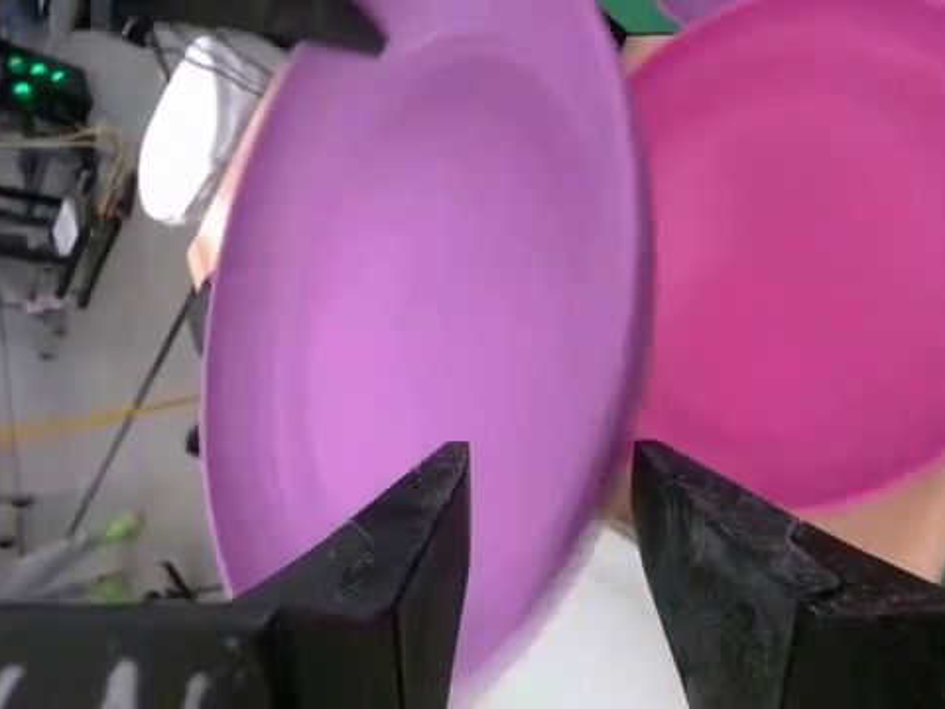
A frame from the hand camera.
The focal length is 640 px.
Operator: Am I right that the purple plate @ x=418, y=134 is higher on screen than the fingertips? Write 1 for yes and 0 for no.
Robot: 1
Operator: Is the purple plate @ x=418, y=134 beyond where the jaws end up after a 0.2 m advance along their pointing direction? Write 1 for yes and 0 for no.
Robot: 0
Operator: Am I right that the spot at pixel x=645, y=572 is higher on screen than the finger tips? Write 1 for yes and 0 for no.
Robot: 0
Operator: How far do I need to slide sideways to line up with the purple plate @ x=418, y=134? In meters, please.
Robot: left: 0.037
